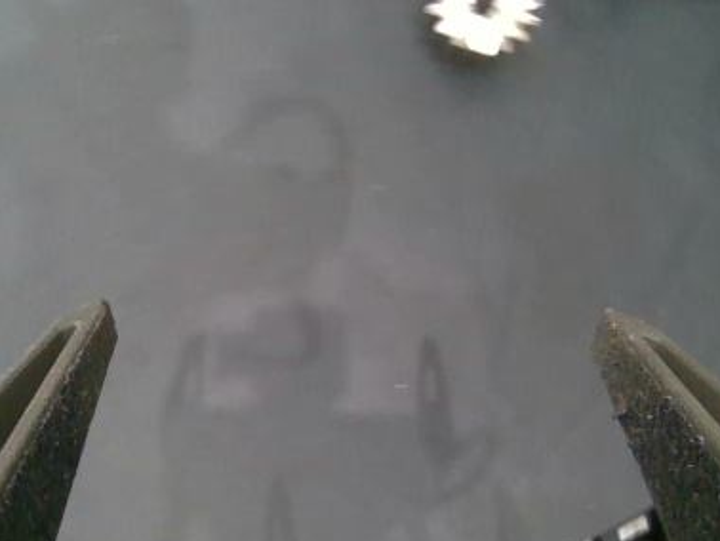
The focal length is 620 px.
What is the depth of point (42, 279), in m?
0.276
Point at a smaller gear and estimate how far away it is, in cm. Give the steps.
Position in the image: (486, 31)
Opposite edges: (435, 28), (526, 28)
Size in pixels = 526 - 435 = 91 px
True size: about 3.9 cm
Distance = focal length * true size / size in pixels = 620 * 3.9 / 91 = 26.6 cm
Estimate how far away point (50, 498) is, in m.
0.093
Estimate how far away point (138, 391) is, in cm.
28.3
